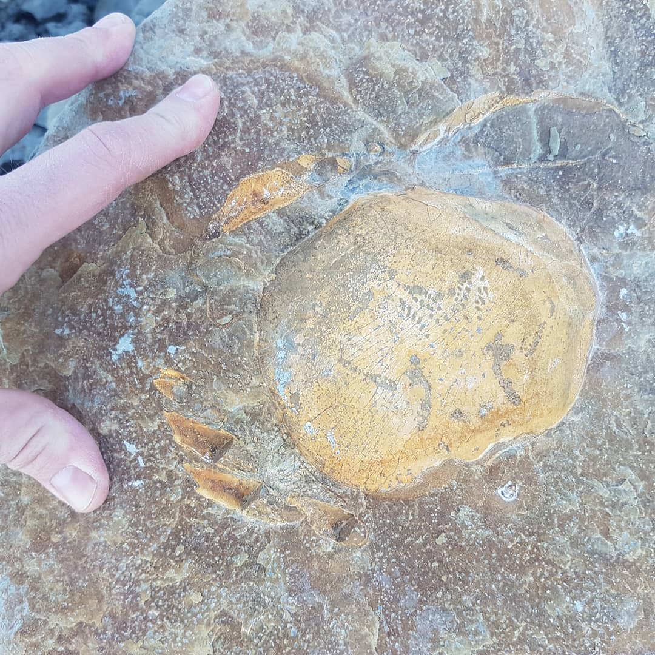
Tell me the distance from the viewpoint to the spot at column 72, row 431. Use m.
The spot at column 72, row 431 sits about 0.215 m away.
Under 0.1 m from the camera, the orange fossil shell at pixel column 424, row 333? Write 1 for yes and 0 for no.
0
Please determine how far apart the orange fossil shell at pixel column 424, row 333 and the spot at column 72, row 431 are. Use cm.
Estimated: 9.9 cm.
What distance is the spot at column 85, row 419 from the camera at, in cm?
The spot at column 85, row 419 sits about 22.0 cm away.
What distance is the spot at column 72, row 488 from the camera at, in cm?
The camera is 21.4 cm from the spot at column 72, row 488.
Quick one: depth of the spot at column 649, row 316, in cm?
I'd say 21.3 cm.
